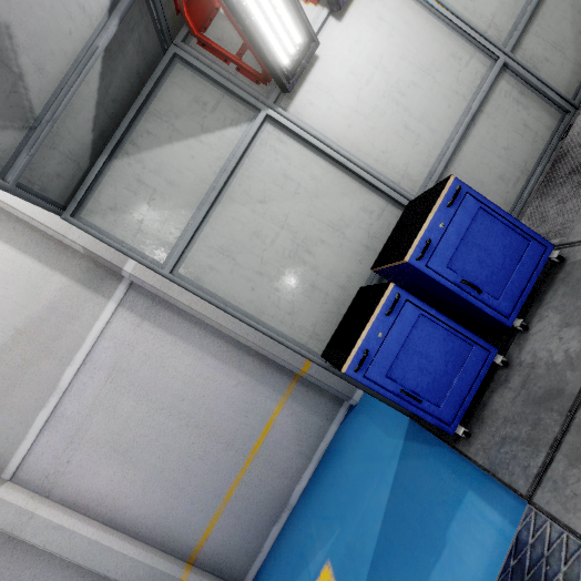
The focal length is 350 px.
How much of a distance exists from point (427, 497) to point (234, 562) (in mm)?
4062

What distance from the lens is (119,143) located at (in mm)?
3564

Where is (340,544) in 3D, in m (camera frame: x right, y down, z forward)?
(0.58, 2.93, 3.89)

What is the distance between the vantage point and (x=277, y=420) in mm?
5666

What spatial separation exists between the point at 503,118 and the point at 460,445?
11.7 ft

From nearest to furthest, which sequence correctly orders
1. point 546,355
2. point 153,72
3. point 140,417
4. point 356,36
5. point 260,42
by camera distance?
point 546,355
point 260,42
point 153,72
point 356,36
point 140,417

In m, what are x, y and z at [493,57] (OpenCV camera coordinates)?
(2.28, -2.59, 4.03)

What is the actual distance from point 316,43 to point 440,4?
153 centimetres

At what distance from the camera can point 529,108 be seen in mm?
4071

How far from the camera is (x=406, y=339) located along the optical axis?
276 centimetres

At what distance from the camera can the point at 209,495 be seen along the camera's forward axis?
18.0 ft

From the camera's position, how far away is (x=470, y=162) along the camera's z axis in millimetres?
3968

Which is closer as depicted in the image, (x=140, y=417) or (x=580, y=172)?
(x=580, y=172)

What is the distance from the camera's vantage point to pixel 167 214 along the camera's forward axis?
11.8 ft

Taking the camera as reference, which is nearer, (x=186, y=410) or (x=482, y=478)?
(x=482, y=478)

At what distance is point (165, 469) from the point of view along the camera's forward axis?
17.9ft

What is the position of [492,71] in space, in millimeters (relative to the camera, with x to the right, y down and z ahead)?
(2239, -2405, 3982)

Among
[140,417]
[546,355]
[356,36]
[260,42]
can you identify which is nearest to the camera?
[546,355]

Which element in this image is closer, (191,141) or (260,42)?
(260,42)

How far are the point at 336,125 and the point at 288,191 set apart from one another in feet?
2.85

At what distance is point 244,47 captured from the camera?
3.74 m

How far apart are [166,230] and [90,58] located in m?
1.41

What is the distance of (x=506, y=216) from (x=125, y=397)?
547 centimetres
